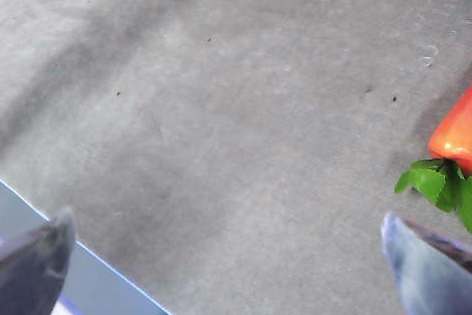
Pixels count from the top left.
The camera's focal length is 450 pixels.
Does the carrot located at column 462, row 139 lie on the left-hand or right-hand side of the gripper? Right.
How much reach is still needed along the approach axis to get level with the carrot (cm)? 19 cm.
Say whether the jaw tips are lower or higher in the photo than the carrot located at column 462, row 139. Lower.
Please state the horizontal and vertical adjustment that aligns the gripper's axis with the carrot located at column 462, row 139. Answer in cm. Right 17 cm and down 5 cm.
